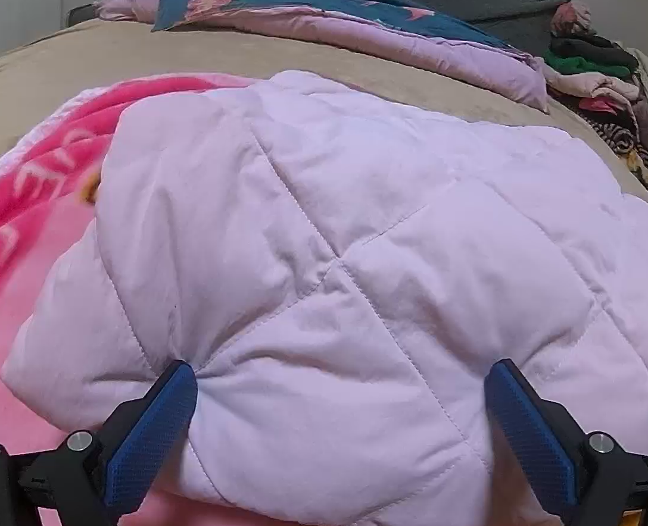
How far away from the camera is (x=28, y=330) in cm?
10.2

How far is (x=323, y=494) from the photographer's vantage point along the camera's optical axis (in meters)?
0.10

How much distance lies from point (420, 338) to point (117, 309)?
0.10 m

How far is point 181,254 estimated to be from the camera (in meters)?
0.11

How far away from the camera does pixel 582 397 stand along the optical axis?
0.10 metres

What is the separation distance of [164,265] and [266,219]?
0.04 metres

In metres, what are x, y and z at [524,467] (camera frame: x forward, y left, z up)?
(0.077, -0.054, -0.056)

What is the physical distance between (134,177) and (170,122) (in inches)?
1.07

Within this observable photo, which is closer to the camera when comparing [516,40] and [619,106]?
[619,106]

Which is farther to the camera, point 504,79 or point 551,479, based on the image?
point 504,79

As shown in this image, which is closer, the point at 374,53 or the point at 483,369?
the point at 483,369

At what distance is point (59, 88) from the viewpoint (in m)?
0.45

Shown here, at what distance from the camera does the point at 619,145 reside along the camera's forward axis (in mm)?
1106

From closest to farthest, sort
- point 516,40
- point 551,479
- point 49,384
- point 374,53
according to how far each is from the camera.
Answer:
point 551,479, point 49,384, point 374,53, point 516,40

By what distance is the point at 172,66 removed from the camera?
56.2 cm

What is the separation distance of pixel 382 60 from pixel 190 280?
3.009 feet

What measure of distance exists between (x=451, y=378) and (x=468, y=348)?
0.038 ft

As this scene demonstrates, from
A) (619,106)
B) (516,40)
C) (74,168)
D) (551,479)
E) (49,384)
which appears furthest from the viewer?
(516,40)

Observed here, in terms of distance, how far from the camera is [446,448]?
100 millimetres

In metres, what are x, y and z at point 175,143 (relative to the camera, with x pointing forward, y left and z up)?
(0.123, 0.055, 0.044)

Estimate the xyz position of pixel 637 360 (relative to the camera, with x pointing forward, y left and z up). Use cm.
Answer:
(10.5, -12.8, -4.0)

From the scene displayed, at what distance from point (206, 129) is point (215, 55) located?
0.67 metres

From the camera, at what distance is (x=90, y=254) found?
0.11 m
